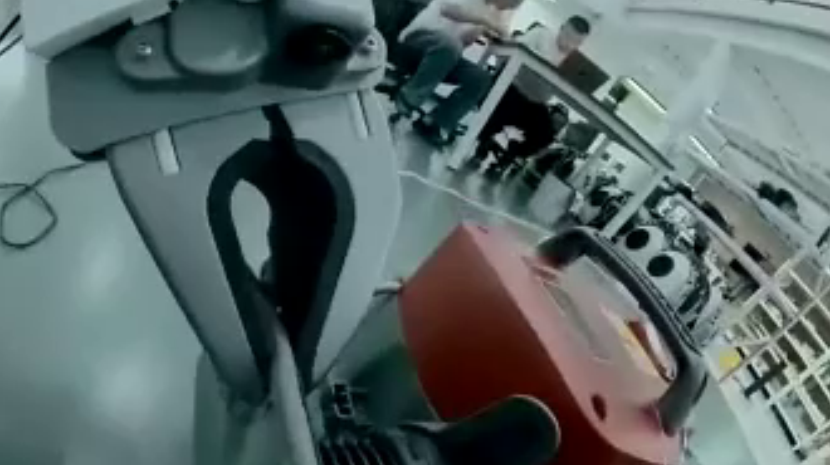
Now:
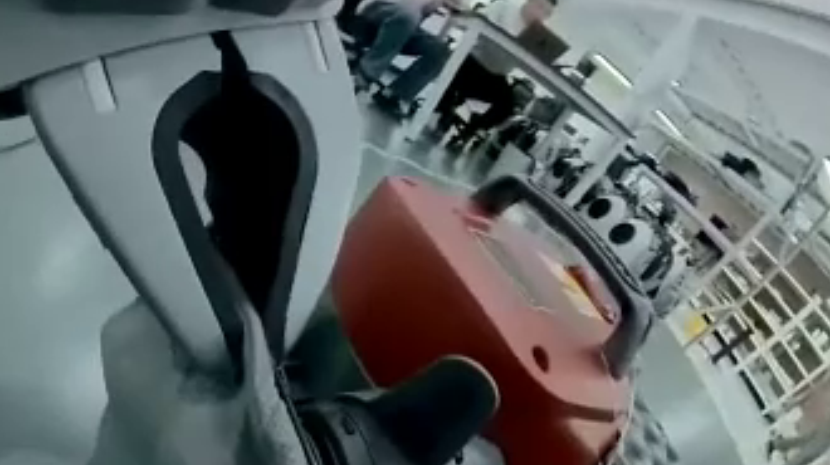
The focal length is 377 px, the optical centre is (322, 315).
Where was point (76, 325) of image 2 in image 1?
[139, 349]
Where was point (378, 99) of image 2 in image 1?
[418, 126]
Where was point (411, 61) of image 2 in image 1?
[452, 89]
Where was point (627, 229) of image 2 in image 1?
[666, 262]
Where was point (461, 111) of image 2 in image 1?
[499, 139]
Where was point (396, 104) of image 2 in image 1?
[436, 131]
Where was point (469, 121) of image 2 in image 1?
[507, 149]
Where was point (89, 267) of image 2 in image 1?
[145, 290]
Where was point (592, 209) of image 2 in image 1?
[630, 240]
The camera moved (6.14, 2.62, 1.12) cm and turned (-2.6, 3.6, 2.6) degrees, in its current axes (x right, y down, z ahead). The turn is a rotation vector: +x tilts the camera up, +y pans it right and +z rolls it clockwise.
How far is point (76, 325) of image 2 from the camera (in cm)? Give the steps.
In image 1: (139, 349)
Lens distortion: too large to triangulate
Estimated depth ≈ 51.6 cm
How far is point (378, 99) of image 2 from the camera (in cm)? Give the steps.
In image 1: (418, 126)
Lens distortion: too large to triangulate
Estimated depth ≈ 212.4 cm
